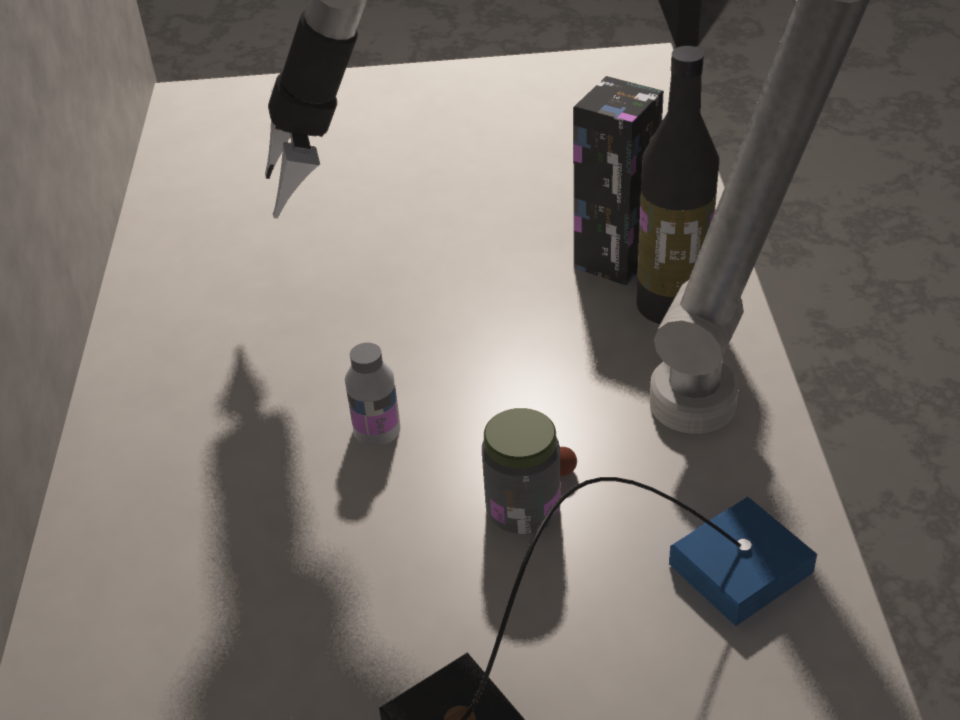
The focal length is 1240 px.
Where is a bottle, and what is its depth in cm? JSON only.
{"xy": [372, 396], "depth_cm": 117.6}
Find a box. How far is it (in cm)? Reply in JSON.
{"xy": [611, 175], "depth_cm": 130.1}
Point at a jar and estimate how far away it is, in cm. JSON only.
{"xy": [520, 469], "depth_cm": 107.0}
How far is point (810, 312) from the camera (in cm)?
241.4
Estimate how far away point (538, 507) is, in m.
1.100
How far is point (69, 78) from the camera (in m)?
1.378
